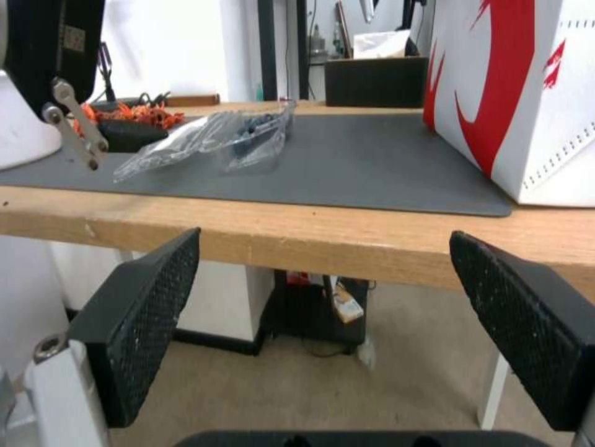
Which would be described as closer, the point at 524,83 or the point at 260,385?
the point at 524,83

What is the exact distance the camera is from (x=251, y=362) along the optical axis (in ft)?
3.865

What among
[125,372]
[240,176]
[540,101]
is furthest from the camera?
[240,176]

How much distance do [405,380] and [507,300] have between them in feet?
3.669

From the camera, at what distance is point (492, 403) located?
904 mm

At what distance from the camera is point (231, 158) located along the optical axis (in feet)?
1.190

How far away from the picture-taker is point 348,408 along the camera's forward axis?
3.313 ft

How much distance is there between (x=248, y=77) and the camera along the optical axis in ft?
3.400

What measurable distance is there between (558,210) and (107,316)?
0.976ft

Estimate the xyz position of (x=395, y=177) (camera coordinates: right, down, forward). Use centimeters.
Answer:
(9.7, -3.6, 30.3)

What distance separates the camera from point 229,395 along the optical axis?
3.519 ft

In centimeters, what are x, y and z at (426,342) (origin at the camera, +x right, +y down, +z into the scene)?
(51.4, 35.3, 121.3)

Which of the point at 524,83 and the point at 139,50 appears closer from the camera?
the point at 524,83

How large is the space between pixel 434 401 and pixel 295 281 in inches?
26.55

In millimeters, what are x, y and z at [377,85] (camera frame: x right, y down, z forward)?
(177, -236, 673)

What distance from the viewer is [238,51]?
0.959 m

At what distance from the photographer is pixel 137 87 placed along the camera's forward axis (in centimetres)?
95.8

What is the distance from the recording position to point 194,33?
2.728ft

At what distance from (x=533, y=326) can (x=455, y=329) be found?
4.471 ft

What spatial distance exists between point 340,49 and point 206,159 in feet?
7.974

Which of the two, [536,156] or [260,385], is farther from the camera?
[260,385]

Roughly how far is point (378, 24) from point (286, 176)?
245.2cm

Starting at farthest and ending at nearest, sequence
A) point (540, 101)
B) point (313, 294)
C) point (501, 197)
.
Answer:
point (313, 294) → point (501, 197) → point (540, 101)
